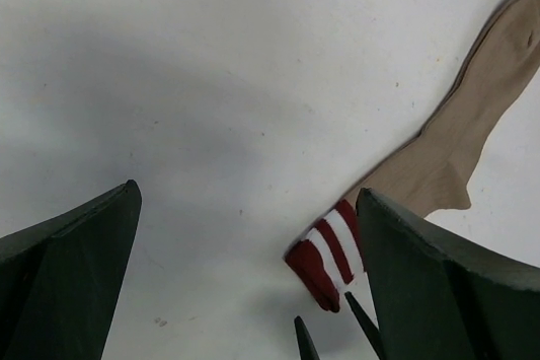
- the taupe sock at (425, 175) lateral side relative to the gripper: Right
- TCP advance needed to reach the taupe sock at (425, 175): 4 in
